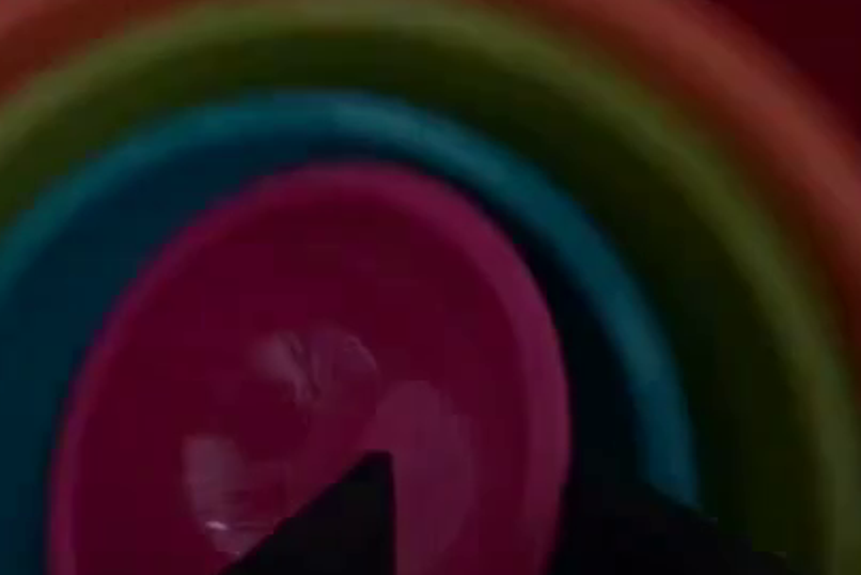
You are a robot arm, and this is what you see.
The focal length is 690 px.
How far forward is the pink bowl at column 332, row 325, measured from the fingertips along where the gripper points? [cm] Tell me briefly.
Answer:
2.6 centimetres along the approach axis.
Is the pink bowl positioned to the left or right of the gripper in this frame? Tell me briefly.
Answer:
Left.
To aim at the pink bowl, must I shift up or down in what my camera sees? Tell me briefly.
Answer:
Shift up, then it points at the pink bowl.
